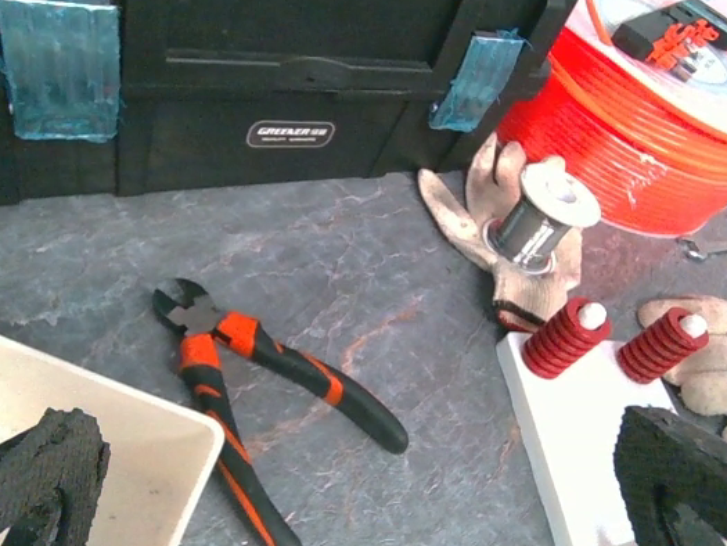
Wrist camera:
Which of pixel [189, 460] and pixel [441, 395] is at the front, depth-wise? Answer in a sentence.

Of pixel [441, 395] and pixel [189, 460], the one nearer the lens is pixel [189, 460].

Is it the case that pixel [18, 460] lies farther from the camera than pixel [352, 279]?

No

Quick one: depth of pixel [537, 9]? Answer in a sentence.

The range from the camera to pixel [537, 9] is 348 mm.

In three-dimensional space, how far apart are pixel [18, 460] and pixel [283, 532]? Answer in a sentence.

Pixel [283, 532] lies at a distance from pixel [18, 460] of about 186 mm.

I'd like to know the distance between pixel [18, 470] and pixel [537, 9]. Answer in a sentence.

A string stretched from pixel [18, 470] to pixel [537, 9] would measure 375 mm.

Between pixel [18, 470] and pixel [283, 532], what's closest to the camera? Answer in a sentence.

Looking at pixel [18, 470] and pixel [283, 532], the camera sits closer to pixel [18, 470].

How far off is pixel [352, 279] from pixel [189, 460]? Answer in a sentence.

As the crow flies, pixel [189, 460] to pixel [352, 279] is 180 mm.

